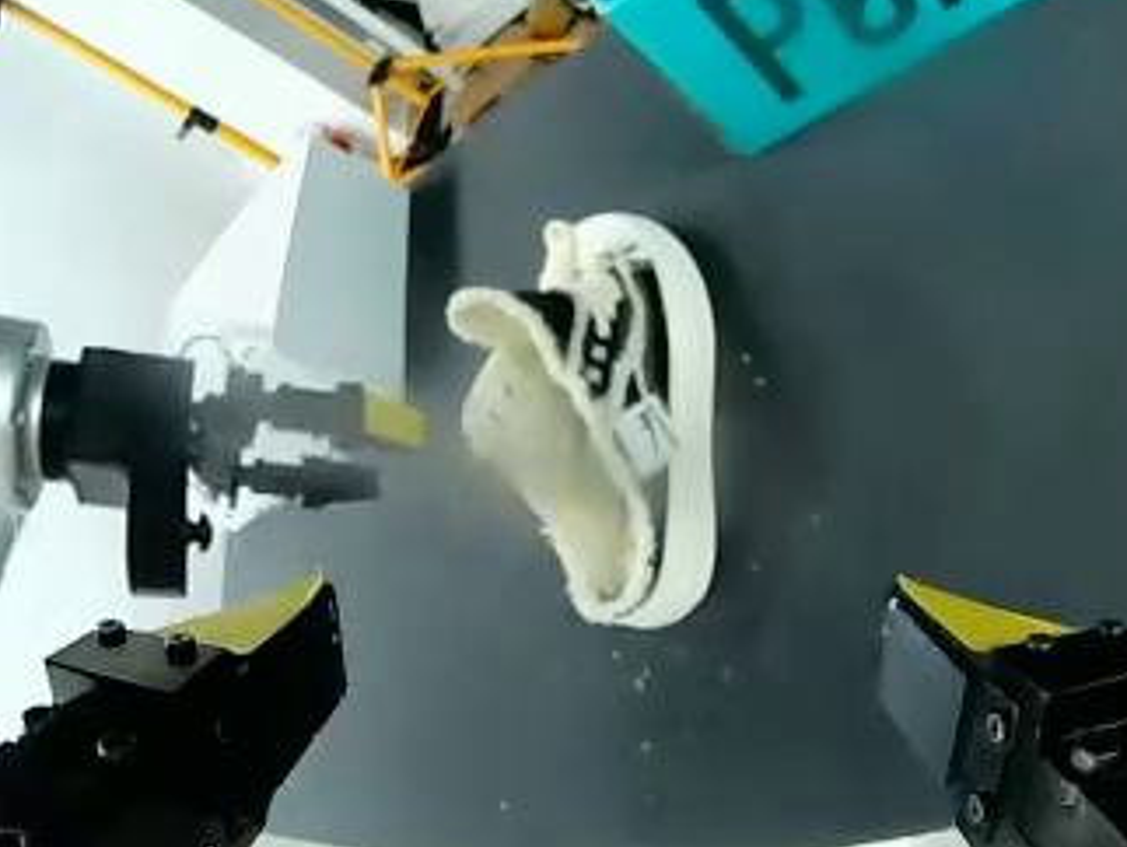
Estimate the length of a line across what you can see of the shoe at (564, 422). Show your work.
Real size ≈ 14.1 cm
Opposite edges: (462, 424), (713, 420)
Apparent size = √((713 − 462)² + (424 − 420)²) = 251 px
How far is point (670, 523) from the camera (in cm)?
36.7
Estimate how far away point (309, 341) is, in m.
0.592
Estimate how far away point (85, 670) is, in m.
0.067
